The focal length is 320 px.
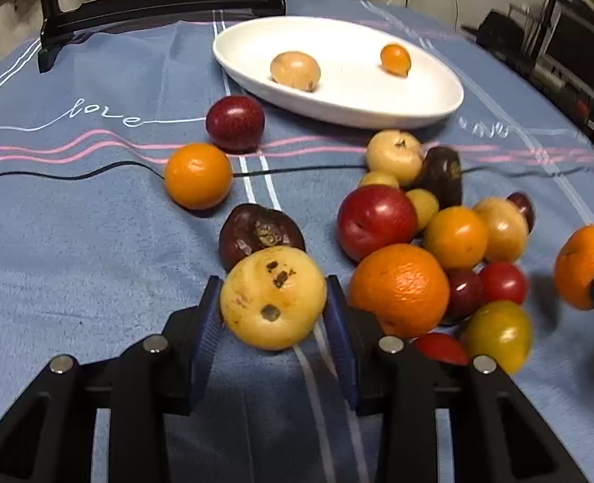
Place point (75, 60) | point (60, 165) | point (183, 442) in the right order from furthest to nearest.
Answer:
point (75, 60) → point (60, 165) → point (183, 442)

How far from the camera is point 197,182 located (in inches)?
6.16

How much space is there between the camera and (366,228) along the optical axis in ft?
0.49

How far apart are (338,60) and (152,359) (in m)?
0.35

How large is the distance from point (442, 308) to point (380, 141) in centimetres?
11.9

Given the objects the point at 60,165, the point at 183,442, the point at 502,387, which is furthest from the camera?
the point at 60,165

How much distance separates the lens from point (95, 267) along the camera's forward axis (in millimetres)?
140

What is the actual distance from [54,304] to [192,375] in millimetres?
103

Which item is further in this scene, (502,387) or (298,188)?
(298,188)

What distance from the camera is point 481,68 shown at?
39.5cm

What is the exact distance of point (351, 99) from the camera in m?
0.27

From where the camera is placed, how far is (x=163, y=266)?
0.483 ft

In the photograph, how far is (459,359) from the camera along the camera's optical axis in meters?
0.12

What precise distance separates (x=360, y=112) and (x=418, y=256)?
12.0 cm

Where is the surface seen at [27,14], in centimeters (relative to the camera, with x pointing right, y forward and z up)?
(-93.3, 59.6, 75.8)

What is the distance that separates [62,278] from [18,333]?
3.9 centimetres

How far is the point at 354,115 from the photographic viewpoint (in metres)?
0.21

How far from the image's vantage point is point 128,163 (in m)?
0.17

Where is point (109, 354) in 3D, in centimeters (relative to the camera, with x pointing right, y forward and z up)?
(-8.0, 11.7, -5.2)

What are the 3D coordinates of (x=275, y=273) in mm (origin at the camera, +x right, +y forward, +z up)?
(-7, 106, -11)

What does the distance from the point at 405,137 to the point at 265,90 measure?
105 mm

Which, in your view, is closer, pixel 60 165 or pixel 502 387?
pixel 502 387
